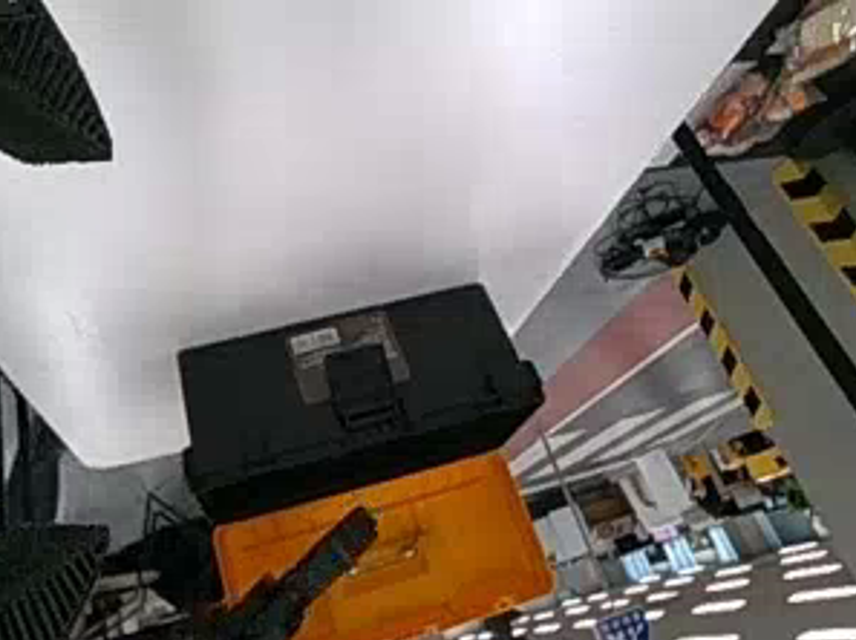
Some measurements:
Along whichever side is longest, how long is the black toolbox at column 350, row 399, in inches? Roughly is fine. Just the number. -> 13
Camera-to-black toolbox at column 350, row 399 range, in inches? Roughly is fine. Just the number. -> 23
